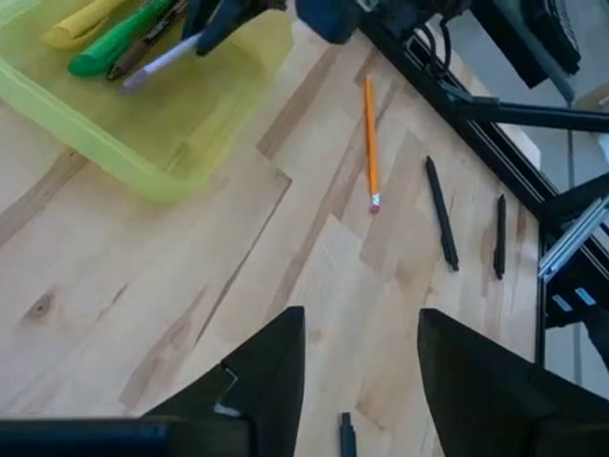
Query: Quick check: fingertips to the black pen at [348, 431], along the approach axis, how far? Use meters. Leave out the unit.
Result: 0.159
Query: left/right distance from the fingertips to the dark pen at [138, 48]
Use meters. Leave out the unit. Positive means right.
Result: -0.148
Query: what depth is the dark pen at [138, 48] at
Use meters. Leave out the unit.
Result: 0.326
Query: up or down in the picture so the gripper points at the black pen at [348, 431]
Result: down
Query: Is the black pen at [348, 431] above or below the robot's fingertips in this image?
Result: below
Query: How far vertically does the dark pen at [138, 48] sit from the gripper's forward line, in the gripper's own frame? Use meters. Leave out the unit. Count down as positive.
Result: -0.085
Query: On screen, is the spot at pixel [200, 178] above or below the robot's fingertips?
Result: above
